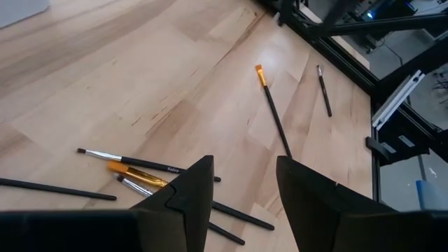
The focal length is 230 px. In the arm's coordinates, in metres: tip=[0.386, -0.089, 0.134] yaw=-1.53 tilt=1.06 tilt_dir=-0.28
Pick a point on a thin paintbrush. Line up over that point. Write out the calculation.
Thin paintbrush: pixel (131, 161)
Where the gripper would land: (162, 225)
Offset right in the picture: about -0.042 m
Offset up in the picture: about 0.053 m
Picture right, in the arm's axes = (cos(yaw), sin(yaw)) = (cos(-1.53), sin(-1.53)) = (0.041, -0.999)
Picture up, in the arm's axes = (-sin(yaw), cos(yaw)) = (0.999, 0.041)
Move = offset right * picture right + offset up * picture up = -0.042 * (0.041, -0.999) + 0.053 * (0.999, 0.041) = (0.051, 0.044) m
Goal = tip + move = (0.386, -0.089) + (0.051, 0.044) = (0.437, -0.045) m
Length of the move = sqrt(0.051^2 + 0.044^2) = 0.067 m
Lined up to begin with (within 0.02 m)? 0.067 >= 0.02, so no
